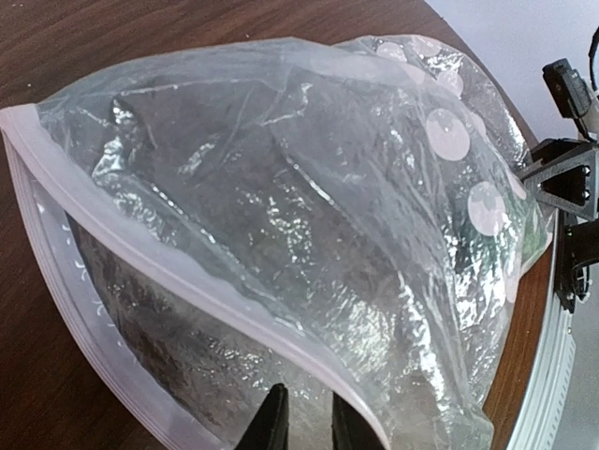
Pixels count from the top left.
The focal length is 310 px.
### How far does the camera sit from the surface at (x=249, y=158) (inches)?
It's 6.3 in away.

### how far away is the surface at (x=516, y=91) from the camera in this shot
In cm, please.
Roughly 40.0 cm from the viewpoint.

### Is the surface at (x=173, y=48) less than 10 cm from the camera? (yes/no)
no

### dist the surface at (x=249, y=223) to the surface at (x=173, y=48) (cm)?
It's about 12.7 cm.

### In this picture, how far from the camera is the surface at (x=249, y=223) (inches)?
Close to 5.9 in.

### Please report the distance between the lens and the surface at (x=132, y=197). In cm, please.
Around 12.8 cm.

